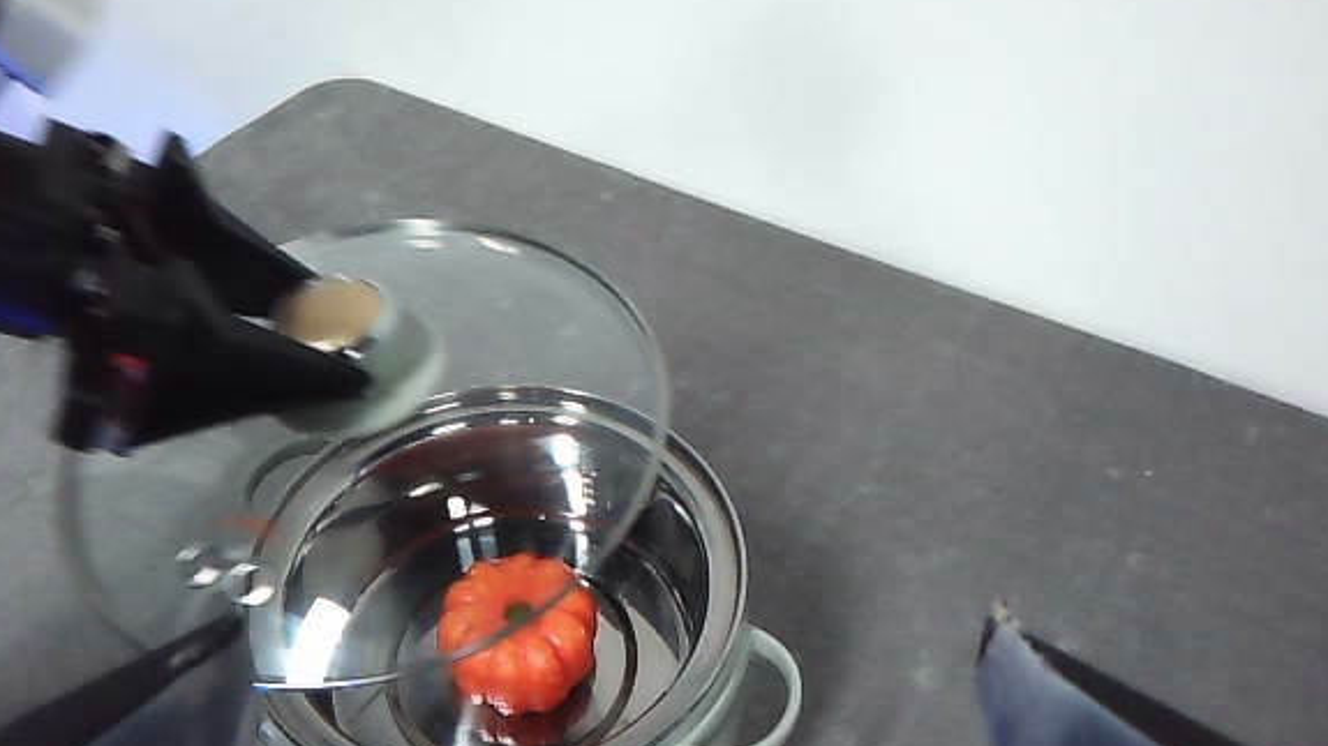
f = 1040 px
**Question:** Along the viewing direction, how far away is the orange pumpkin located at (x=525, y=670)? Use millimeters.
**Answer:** I'd estimate 510 millimeters.

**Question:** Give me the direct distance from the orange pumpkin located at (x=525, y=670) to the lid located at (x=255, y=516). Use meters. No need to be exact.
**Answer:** It's about 0.16 meters.

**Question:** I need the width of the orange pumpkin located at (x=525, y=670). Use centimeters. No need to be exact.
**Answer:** Close to 8 centimeters.

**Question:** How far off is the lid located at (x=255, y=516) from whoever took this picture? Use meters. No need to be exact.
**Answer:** It's 0.52 meters away.

